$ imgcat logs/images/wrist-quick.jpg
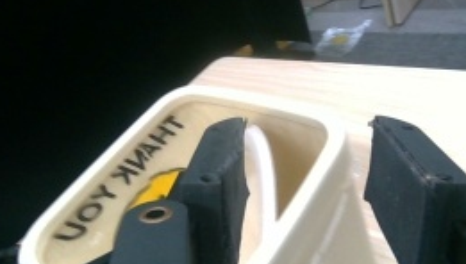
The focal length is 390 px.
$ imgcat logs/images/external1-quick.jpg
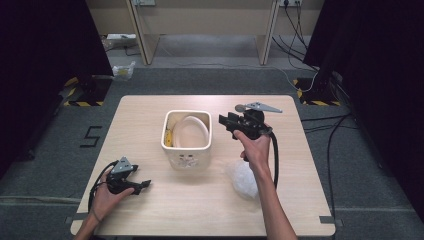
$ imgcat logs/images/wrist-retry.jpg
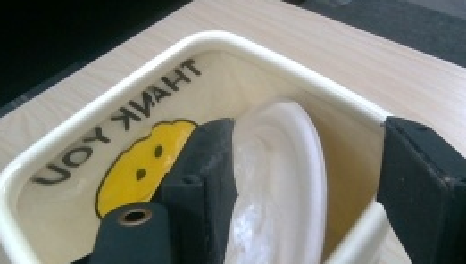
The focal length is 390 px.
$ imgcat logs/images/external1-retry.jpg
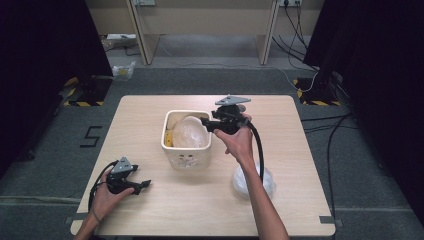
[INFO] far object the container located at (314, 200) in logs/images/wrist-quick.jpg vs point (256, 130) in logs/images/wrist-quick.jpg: Point (256, 130) in logs/images/wrist-quick.jpg.
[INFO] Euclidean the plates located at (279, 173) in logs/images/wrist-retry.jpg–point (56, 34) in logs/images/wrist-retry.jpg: 1242 mm.
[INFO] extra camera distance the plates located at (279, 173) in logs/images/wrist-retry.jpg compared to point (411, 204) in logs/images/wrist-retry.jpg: 123 mm.
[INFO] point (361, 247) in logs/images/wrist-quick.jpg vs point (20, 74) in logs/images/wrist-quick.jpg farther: Point (20, 74) in logs/images/wrist-quick.jpg.
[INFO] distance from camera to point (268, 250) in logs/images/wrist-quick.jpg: 164 mm.
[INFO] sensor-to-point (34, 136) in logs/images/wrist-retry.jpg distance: 438 mm.
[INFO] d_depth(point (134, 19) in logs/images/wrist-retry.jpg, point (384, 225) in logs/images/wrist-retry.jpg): 1270 mm.
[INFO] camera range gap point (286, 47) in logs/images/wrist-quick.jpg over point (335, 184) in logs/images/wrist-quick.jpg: 1620 mm.
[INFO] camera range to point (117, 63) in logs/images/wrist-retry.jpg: 503 mm.
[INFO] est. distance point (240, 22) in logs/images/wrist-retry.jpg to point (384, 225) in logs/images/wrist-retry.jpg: 414 mm.
